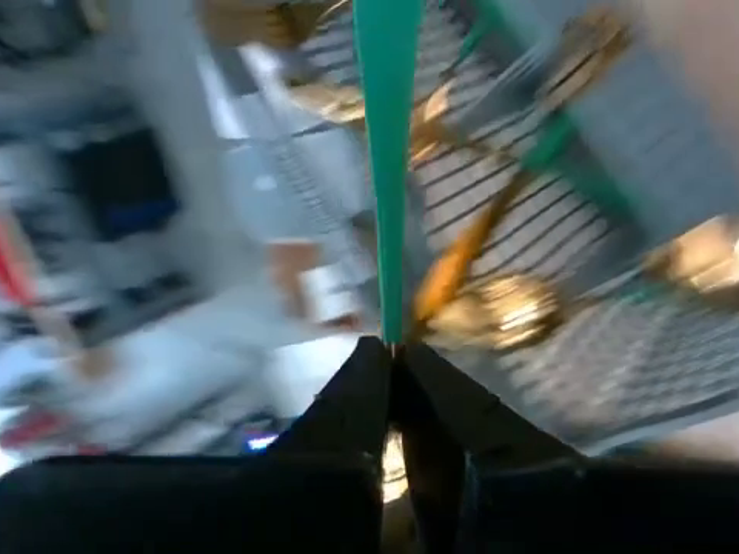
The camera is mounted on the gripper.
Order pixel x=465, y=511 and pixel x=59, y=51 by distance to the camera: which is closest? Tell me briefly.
Closer: pixel x=465, y=511
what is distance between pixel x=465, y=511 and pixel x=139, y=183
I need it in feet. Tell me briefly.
It comes to 9.4 ft.
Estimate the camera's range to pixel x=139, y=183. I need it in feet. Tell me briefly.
About 8.5 ft.
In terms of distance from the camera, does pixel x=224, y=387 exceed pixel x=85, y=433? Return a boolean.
True
